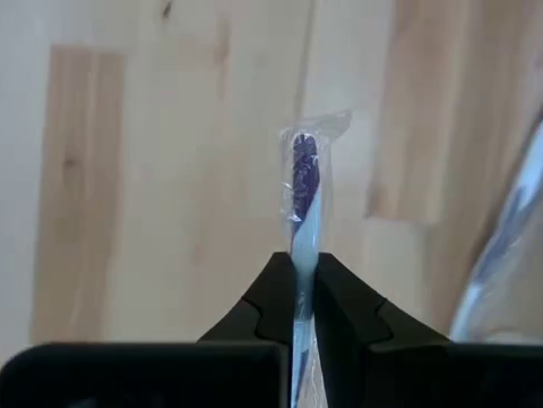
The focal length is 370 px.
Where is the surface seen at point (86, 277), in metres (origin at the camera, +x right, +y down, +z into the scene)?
(-0.099, 0.039, 0.195)

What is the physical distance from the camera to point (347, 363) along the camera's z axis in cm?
6.7

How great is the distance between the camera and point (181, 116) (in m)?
0.19

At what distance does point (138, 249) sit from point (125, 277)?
0.055 ft

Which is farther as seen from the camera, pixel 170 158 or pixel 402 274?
pixel 402 274

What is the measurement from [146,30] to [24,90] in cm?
6.9

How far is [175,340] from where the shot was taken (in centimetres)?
20.3

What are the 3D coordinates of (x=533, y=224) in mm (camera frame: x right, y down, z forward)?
(159, 13, 223)

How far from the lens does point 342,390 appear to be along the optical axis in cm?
7.1

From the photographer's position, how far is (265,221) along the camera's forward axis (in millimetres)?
204

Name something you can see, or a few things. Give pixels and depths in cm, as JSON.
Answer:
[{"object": "purple-bristled toothbrush", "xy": [304, 215], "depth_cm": 10.7}]

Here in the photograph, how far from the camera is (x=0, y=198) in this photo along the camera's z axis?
7.37 inches

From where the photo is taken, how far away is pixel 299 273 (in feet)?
0.30

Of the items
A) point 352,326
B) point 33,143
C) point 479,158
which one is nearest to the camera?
point 352,326

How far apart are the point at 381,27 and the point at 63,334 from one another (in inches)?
9.51

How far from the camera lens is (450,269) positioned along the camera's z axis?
219 mm

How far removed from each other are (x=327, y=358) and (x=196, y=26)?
0.18m

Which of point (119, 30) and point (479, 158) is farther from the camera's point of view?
point (479, 158)
